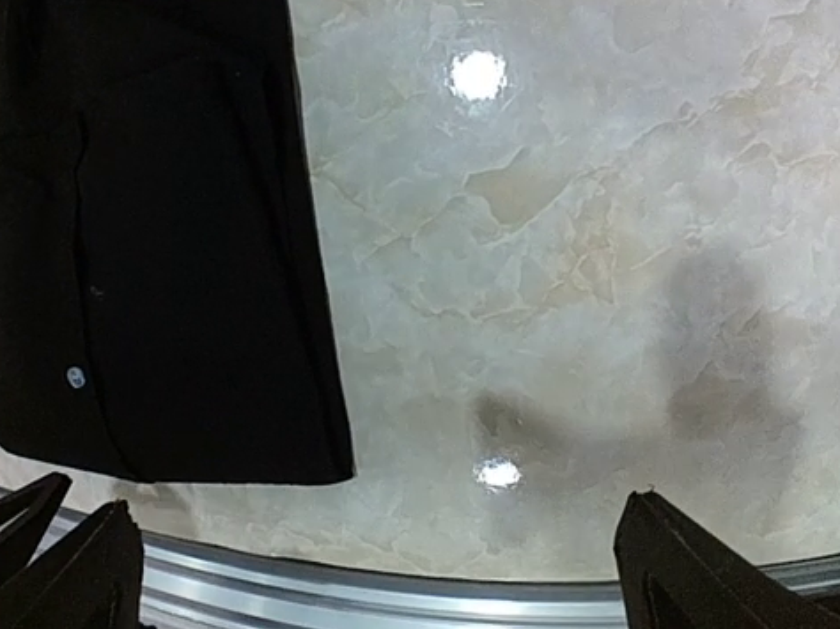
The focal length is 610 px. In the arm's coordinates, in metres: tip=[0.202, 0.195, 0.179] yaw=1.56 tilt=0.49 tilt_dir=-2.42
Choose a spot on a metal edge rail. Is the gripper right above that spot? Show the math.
Metal edge rail: at (222, 603)
Spot straight below the gripper: (513, 322)
Offset right in the picture ~ -0.172 m
Offset up in the picture ~ -0.198 m
Picture right, in the arm's axes = (cos(yaw), sin(yaw)) = (cos(1.56), sin(1.56)) = (0.011, 1.000)
Picture up, in the arm's axes = (-sin(yaw), cos(yaw)) = (-1.000, 0.011)
Move = offset right * picture right + offset up * picture up = -0.172 * (0.011, 1.000) + (-0.198) * (-1.000, 0.011) = (0.196, -0.174) m
Goal = tip + move = (0.202, 0.195) + (0.196, -0.174) = (0.398, 0.021) m
Length of the move = sqrt(0.196**2 + (-0.174)**2) = 0.262 m
Lined up (within 0.02 m)? 0.262 >= 0.02, so no
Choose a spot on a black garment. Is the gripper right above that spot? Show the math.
Black garment: at (124, 195)
Spot straight below the gripper: (513, 322)
Offset right in the picture ~ -0.184 m
Offset up in the picture ~ 0.060 m
Picture right, in the arm's axes = (cos(yaw), sin(yaw)) = (cos(1.56), sin(1.56)) = (0.011, 1.000)
Picture up, in the arm's axes = (-sin(yaw), cos(yaw)) = (-1.000, 0.011)
Move = offset right * picture right + offset up * picture up = -0.184 * (0.011, 1.000) + 0.060 * (-1.000, 0.011) = (-0.062, -0.183) m
Goal = tip + move = (0.202, 0.195) + (-0.062, -0.183) = (0.140, 0.012) m
Length of the move = sqrt((-0.062)**2 + (-0.183)**2) = 0.193 m
Lined up (within 0.02 m)? 0.193 >= 0.02, so no
